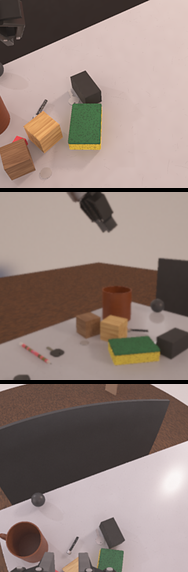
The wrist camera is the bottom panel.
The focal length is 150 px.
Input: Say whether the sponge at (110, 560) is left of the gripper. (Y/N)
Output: N
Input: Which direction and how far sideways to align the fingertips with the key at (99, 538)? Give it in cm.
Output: right 7.5 centimeters
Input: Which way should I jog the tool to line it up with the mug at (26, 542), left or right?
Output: left
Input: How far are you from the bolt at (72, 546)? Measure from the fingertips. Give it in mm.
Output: approximately 264 millimeters
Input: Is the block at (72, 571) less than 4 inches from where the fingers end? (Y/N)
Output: N
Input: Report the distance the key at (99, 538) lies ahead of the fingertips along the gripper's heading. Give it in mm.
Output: approximately 265 millimeters
